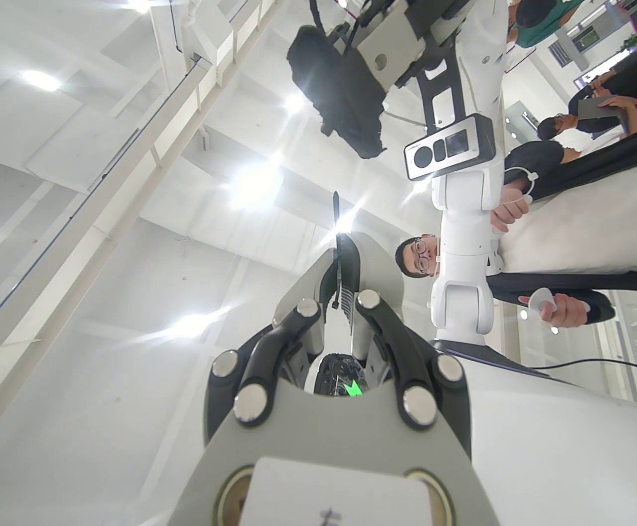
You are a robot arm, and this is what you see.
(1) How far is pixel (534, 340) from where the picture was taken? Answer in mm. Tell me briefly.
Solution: From the lens, pixel (534, 340) is about 5000 millimetres away.
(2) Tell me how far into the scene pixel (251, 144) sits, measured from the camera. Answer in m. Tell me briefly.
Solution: The depth of pixel (251, 144) is 5.099 metres.
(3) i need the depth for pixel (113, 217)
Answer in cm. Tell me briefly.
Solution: Seen from the camera, pixel (113, 217) lies at a depth of 334.9 centimetres.
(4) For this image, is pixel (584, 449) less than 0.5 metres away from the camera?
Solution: Yes.
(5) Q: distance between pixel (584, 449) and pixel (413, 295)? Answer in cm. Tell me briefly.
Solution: distance from pixel (584, 449) to pixel (413, 295) is roughly 564.0 centimetres
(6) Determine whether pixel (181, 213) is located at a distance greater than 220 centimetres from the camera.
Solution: Yes.
